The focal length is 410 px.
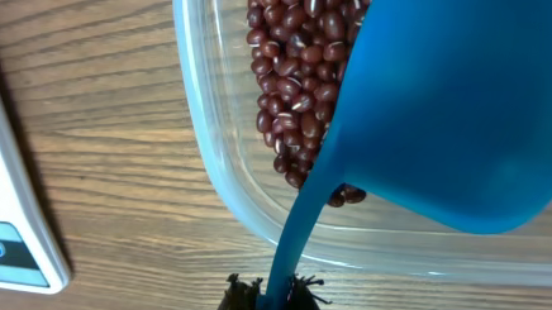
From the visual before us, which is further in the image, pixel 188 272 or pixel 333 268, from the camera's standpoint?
pixel 188 272

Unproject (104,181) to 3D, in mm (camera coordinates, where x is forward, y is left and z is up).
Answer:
(232, 97, -15)

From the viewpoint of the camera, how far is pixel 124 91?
0.205m

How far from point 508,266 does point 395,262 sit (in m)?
0.051

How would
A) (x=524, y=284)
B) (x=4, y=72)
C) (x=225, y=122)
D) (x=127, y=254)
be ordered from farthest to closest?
(x=127, y=254) > (x=4, y=72) > (x=524, y=284) > (x=225, y=122)

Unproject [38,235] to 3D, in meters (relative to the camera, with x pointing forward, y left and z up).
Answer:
(0.241, 0.139, -0.048)

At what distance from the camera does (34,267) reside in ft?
0.828

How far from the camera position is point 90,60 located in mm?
202

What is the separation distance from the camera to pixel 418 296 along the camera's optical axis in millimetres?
210

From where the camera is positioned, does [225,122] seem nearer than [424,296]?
Yes

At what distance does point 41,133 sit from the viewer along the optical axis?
23.0cm

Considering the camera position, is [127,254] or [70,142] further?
[127,254]

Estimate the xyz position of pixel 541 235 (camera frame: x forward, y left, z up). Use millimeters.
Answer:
(181, -118, -36)

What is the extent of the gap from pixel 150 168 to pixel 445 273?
6.32 inches

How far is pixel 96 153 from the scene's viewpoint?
22.6 cm

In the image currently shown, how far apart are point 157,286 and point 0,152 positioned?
11.7cm

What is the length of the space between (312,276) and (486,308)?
0.089 m

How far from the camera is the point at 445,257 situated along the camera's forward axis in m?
0.197

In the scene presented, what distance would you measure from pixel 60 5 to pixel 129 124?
64 mm

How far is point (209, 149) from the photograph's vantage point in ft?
0.393

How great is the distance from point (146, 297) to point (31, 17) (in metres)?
0.176

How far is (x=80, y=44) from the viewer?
20.1cm

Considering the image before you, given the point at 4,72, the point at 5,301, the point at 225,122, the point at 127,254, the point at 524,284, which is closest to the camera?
the point at 225,122
